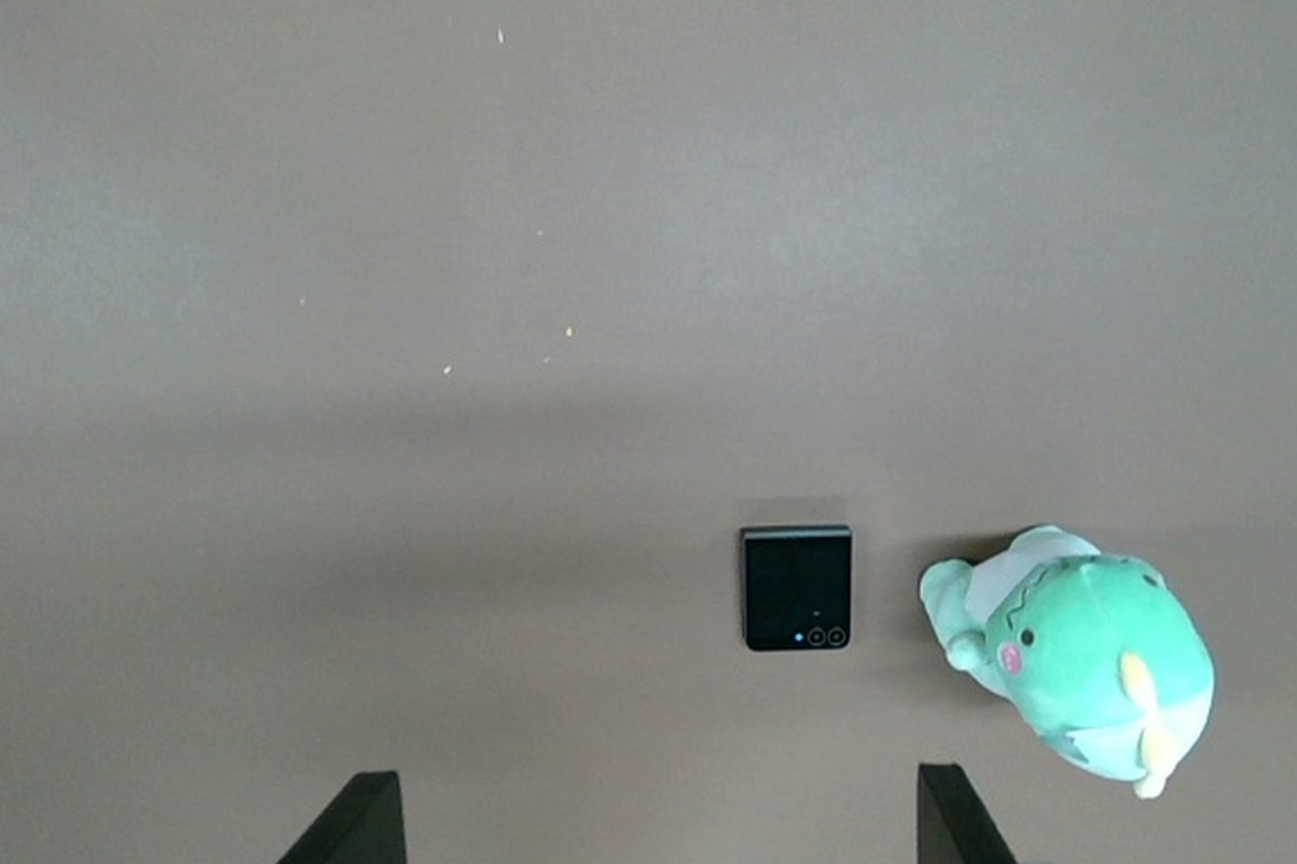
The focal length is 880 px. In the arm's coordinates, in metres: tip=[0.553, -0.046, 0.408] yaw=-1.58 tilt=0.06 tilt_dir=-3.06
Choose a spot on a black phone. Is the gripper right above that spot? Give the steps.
Black phone: at (795, 565)
Going straight down, the gripper lands at: (691, 450)
Gap right in the image ≈ 0.066 m
Gap up in the image ≈ -0.075 m
Image right, in the arm's axes = (cos(yaw), sin(yaw)) = (cos(-1.58), sin(-1.58)) = (-0.009, -1.000)
Image up, in the arm's axes = (-sin(yaw), cos(yaw)) = (1.000, -0.009)
Move = gap right × image right + gap up × image up = 0.066 × (-0.009, -1.000) + (-0.075) × (1.000, -0.009) = (-0.076, -0.065) m
Goal = tip + move = (0.553, -0.046) + (-0.076, -0.065) = (0.477, -0.111) m
Length of the move = √((-0.076)² + (-0.065)²) = 0.100 m
Lined up (within 0.02 m)? 0.100 ≥ 0.02, so no
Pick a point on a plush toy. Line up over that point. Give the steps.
Plush toy: at (1070, 630)
Going straight down, the gripper lands at: (691, 450)
Gap right in the image ≈ 0.182 m
Gap up in the image ≈ -0.064 m
Image right, in the arm's axes = (cos(yaw), sin(yaw)) = (cos(-1.58), sin(-1.58)) = (-0.009, -1.000)
Image up, in the arm's axes = (-sin(yaw), cos(yaw)) = (1.000, -0.009)
Move = gap right × image right + gap up × image up = 0.182 × (-0.009, -1.000) + (-0.064) × (1.000, -0.009) = (-0.066, -0.181) m
Goal = tip + move = (0.553, -0.046) + (-0.066, -0.181) = (0.487, -0.227) m
Length of the move = √((-0.066)² + (-0.181)²) = 0.193 m
Lined up to begin with (within 0.02 m)? 0.193 ≥ 0.02, so no
